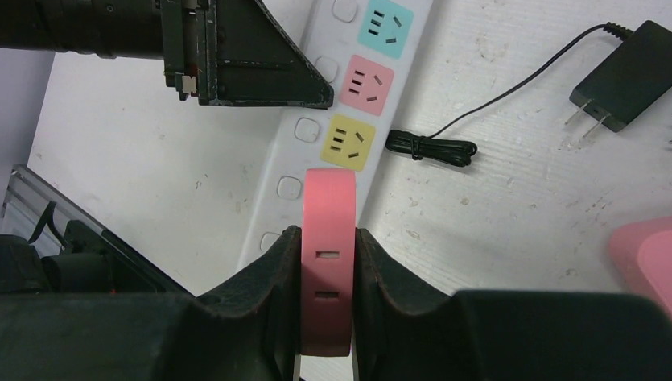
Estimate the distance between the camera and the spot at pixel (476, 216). 0.248 meters
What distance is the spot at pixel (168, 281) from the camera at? 0.386 meters
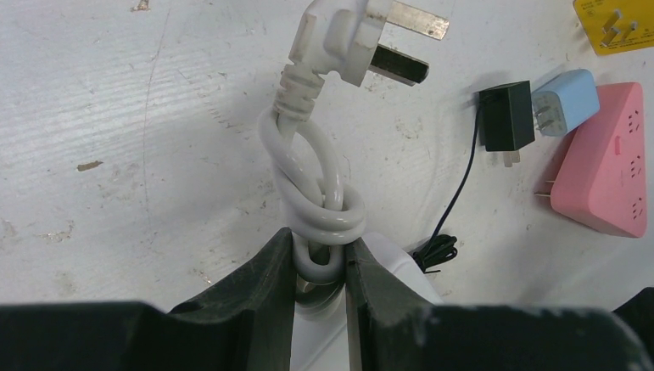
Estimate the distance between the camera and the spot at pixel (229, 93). 0.226 meters
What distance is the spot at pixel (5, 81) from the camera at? 0.187 meters
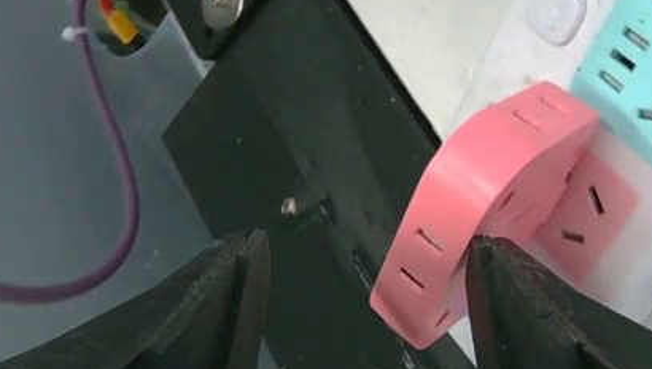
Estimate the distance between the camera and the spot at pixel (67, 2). 0.451 meters
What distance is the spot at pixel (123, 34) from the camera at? 0.391 meters
